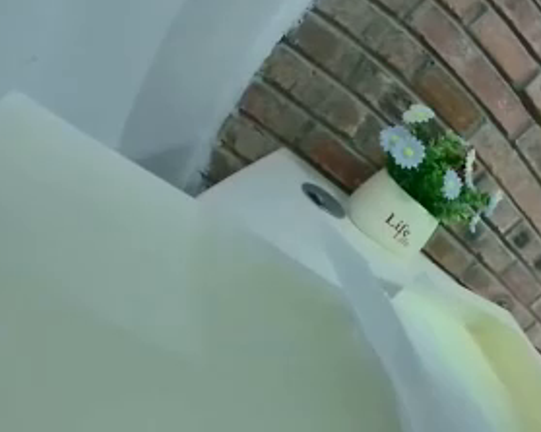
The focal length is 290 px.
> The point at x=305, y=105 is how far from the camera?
44.5 cm
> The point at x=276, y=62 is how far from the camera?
43.7 cm
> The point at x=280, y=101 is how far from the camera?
45.3 cm
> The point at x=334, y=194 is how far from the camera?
42.3 cm
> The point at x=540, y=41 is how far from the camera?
30.0 cm
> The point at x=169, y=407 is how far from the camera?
11.6 cm
